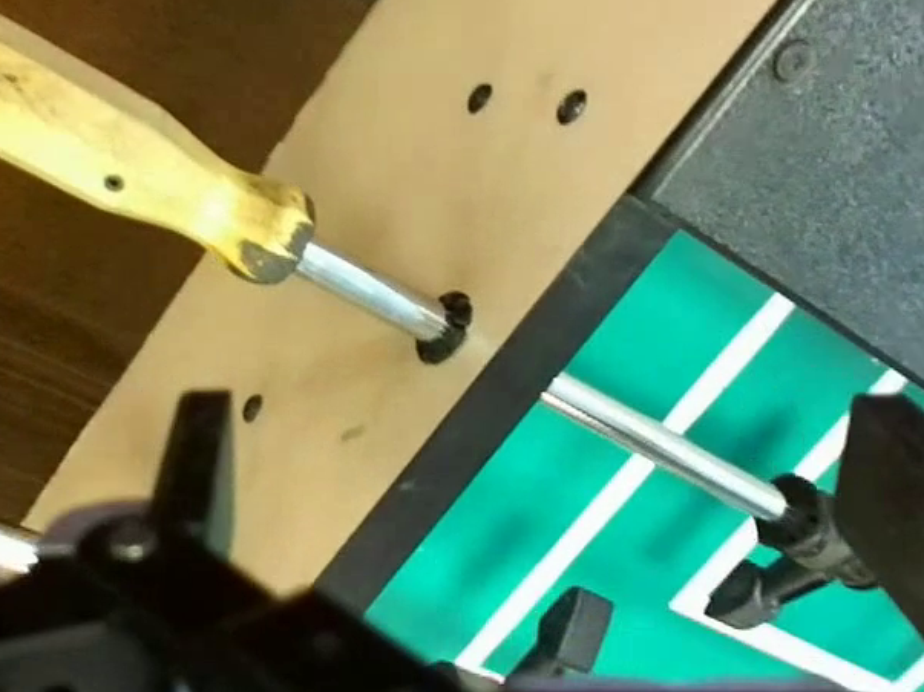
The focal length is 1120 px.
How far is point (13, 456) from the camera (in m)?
1.429
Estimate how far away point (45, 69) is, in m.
0.323
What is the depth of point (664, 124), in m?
0.358
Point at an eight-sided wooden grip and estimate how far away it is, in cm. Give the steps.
Location: (11, 94)
Endpoints: (92, 203), (146, 98)
Size in the image = √((146 − 92)² + (203 − 98)²) = 118 px
Real size ≈ 3.6 cm
Distance from the camera = focal length × real size / size in the image = 1120 × 3.6 / 118 = 34.2 cm
